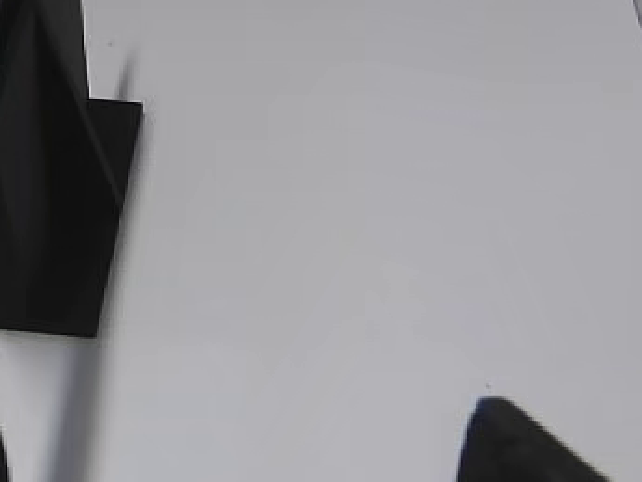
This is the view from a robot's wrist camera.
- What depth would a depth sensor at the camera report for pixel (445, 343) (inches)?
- 16.9 inches
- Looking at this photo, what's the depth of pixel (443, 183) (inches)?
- 19.6 inches
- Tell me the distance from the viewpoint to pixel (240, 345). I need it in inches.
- 16.3 inches
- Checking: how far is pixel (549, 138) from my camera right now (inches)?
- 20.9 inches
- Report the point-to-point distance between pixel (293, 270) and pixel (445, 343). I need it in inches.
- 3.2 inches
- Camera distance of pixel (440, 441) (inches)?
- 15.6 inches
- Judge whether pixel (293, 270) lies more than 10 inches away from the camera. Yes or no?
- yes
